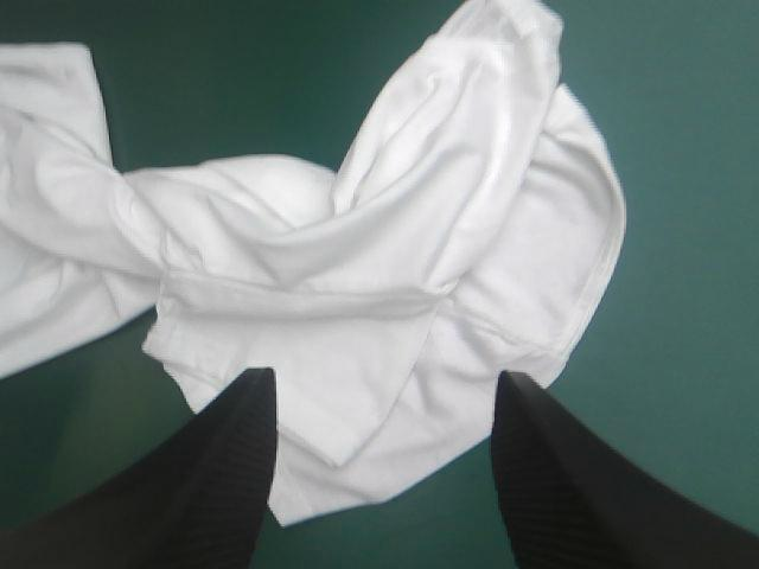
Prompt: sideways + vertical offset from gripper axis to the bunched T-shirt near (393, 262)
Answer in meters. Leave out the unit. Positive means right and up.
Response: 0.008, -0.066

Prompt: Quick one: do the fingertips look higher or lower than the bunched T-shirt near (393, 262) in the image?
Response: lower

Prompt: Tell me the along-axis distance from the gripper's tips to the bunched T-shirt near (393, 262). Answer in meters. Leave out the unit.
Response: 0.255

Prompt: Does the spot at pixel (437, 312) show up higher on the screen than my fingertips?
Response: yes

